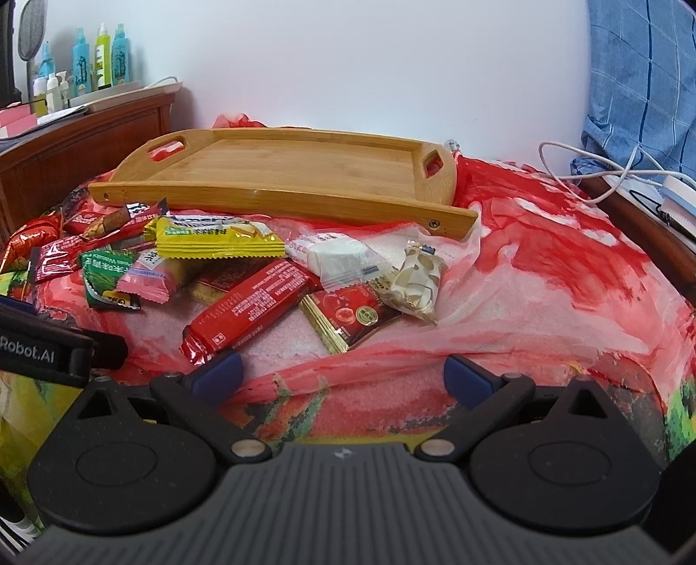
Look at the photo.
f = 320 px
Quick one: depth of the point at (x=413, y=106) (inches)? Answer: Roughly 24.3 inches from the viewpoint.
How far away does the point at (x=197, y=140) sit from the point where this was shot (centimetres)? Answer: The depth is 41.8 centimetres.
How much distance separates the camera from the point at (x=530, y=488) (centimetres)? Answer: Looks like 4.0 centimetres.
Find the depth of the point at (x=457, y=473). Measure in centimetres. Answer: Approximately 4.8 centimetres.
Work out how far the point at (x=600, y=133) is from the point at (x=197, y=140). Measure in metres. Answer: Close to 0.752 metres.
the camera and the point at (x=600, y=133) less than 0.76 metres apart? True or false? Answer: True.
